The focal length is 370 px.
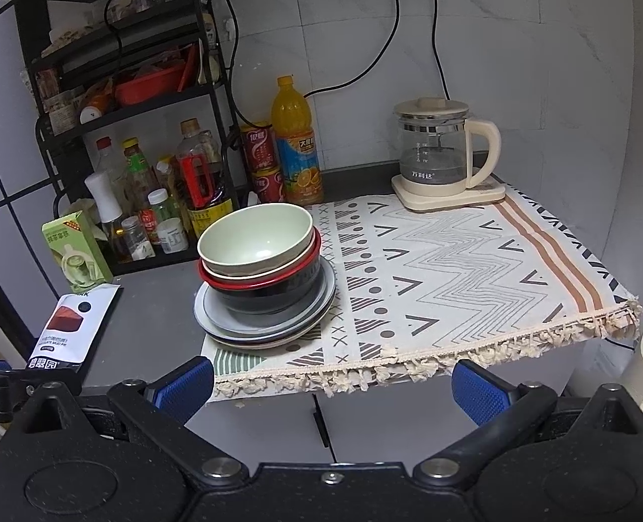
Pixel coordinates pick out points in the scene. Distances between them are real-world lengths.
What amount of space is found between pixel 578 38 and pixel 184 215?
1101 mm

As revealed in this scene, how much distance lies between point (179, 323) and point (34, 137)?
71.5 centimetres

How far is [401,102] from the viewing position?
794 mm

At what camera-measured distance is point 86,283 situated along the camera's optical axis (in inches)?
26.48

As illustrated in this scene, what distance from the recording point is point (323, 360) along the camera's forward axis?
1.503 feet

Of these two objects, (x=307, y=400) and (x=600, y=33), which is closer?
(x=307, y=400)

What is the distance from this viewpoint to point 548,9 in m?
0.654

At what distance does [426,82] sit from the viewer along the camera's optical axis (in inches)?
30.30

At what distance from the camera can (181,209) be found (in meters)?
0.721

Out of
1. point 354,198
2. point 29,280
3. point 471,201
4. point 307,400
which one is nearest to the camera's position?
point 307,400

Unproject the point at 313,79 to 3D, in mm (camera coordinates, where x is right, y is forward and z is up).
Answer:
(-19, 752, 400)

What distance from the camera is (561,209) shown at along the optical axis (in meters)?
0.989

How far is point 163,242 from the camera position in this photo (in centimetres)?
71.2

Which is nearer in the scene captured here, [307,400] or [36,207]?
[307,400]

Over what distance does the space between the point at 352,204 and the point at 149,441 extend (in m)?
0.760

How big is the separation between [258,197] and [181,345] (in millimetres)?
370

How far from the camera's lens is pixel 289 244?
0.535m

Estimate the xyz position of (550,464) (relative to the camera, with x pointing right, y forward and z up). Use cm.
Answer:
(4.0, 4.9, -3.6)

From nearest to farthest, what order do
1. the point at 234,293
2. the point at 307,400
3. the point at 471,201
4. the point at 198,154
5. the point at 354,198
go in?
the point at 234,293 < the point at 307,400 < the point at 198,154 < the point at 471,201 < the point at 354,198

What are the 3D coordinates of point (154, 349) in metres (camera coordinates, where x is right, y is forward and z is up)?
(-0.261, 0.526, -0.135)

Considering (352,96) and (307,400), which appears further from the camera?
(352,96)

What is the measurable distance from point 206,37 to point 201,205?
1.045ft

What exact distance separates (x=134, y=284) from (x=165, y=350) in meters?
0.239
